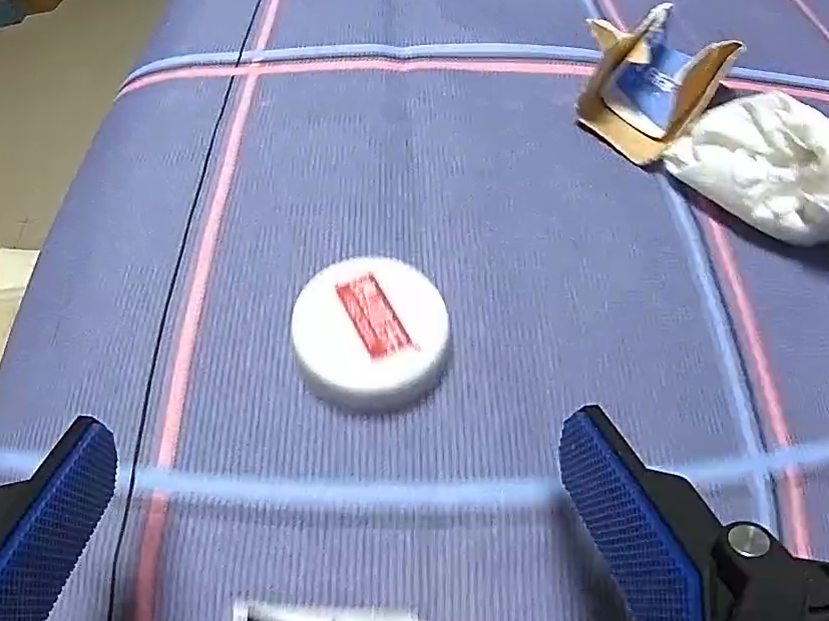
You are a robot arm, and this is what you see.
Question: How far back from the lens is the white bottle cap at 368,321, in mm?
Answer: It's roughly 149 millimetres from the lens.

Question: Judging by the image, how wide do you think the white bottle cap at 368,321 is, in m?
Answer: It's about 0.038 metres across.

